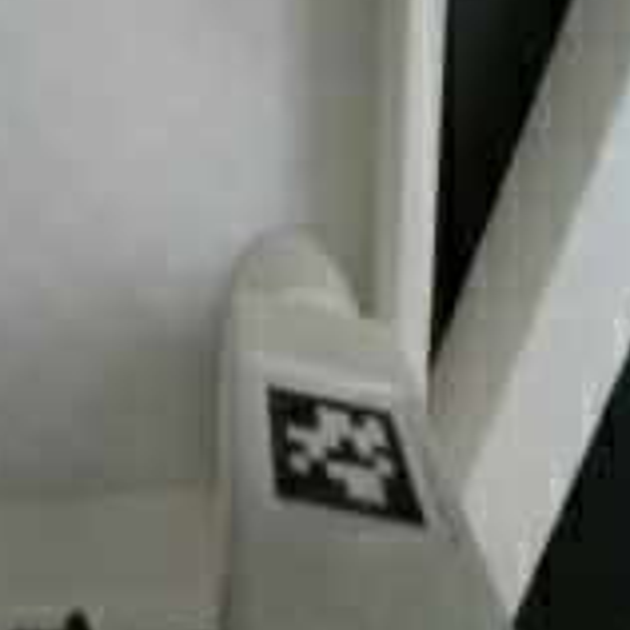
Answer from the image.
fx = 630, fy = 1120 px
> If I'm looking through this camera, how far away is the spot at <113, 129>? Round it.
approx. 5 inches
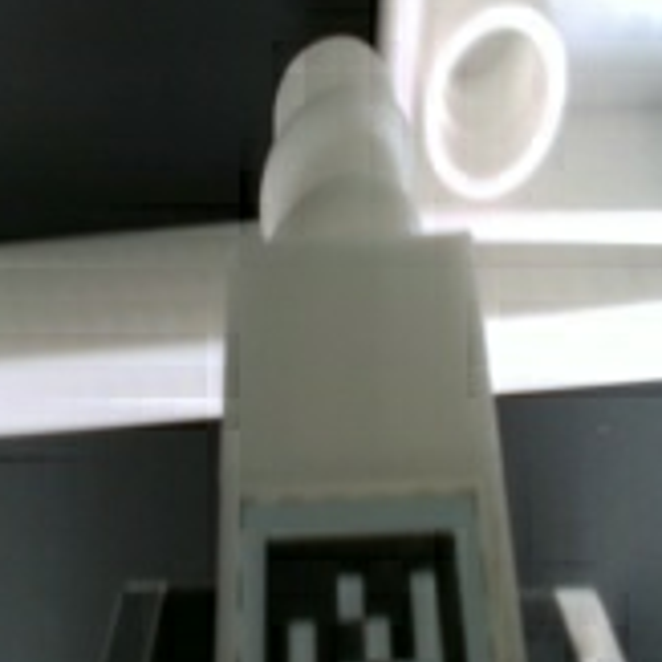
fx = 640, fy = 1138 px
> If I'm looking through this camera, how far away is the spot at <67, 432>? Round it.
approx. 10 inches
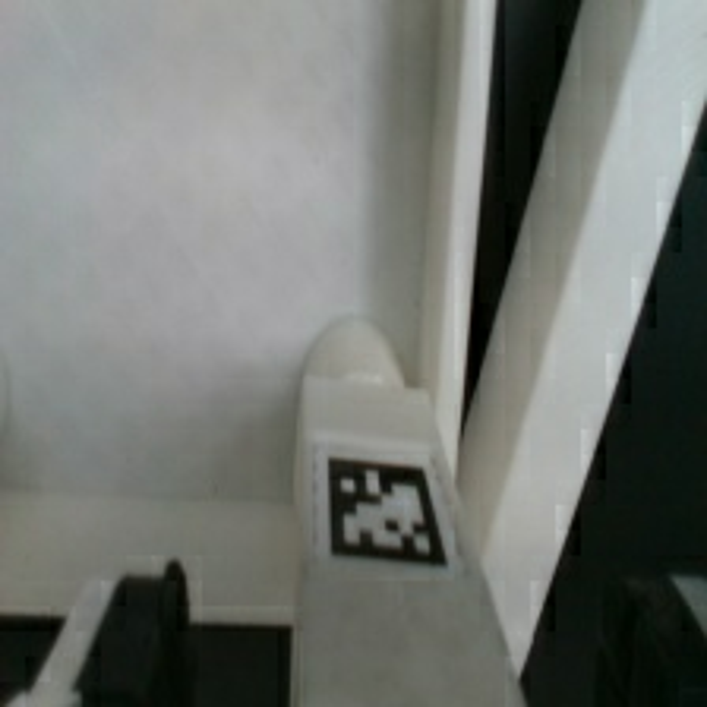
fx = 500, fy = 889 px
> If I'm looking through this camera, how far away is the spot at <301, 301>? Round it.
approx. 6 inches
